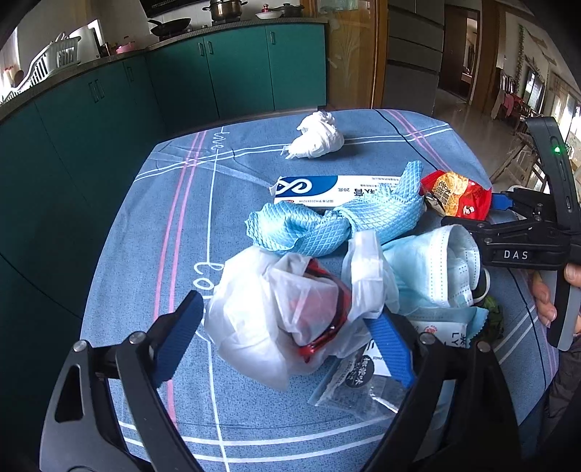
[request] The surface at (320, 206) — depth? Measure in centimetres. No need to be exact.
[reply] 18 centimeters
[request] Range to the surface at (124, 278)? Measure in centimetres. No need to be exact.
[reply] 17 centimeters
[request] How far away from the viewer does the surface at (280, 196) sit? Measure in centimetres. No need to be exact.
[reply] 19 centimeters
